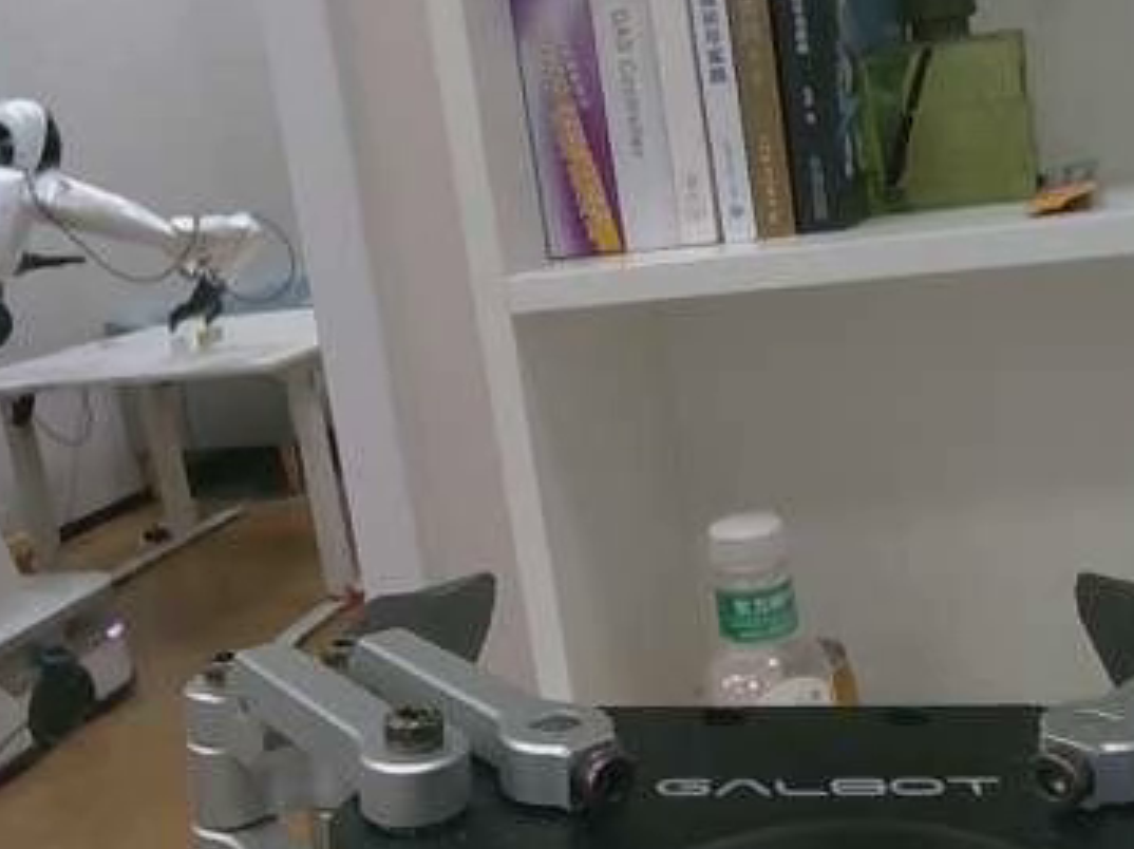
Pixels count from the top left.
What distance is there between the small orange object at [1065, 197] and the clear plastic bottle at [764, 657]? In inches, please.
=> About 10.8 inches apart.
